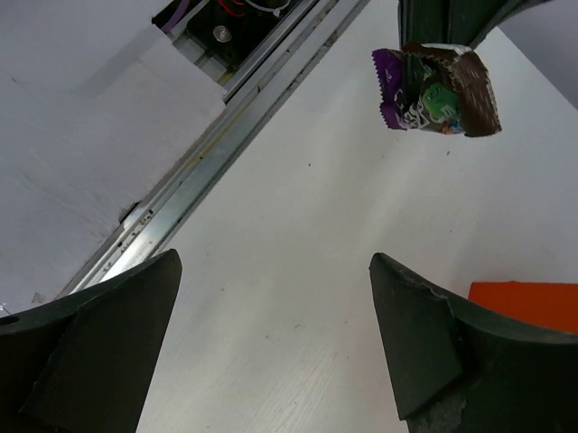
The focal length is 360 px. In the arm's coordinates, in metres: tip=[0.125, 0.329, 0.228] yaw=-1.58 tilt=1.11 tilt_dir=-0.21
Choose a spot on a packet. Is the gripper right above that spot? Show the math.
Packet: at (454, 103)
Spot straight below the gripper: (198, 275)
Offset right in the picture ≈ 0.075 m
Offset up in the picture ≈ 0.074 m
Picture right, in the arm's axes = (cos(yaw), sin(yaw)) = (cos(-1.58), sin(-1.58)) = (-0.009, -1.000)
Picture up, in the arm's axes = (-sin(yaw), cos(yaw)) = (1.000, -0.009)
Move = offset right * picture right + offset up * picture up = 0.075 * (-0.009, -1.000) + 0.074 * (1.000, -0.009) = (0.073, -0.076) m
New position = tip + move = (0.125, 0.329) + (0.073, -0.076) = (0.198, 0.253) m
Distance to move = sqrt(0.073^2 + (-0.076)^2) = 0.105 m
Lined up (within 0.02 m)? 0.105 >= 0.02, so no
